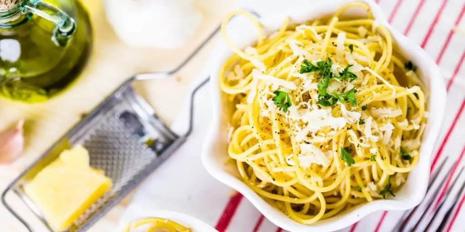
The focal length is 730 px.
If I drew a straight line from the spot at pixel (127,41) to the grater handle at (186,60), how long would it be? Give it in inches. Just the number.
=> 1.8
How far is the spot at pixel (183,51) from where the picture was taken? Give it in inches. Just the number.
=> 21.3
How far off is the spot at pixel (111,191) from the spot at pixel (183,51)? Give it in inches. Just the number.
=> 4.5
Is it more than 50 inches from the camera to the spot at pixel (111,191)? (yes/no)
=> No
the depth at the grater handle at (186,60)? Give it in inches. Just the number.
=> 21.0
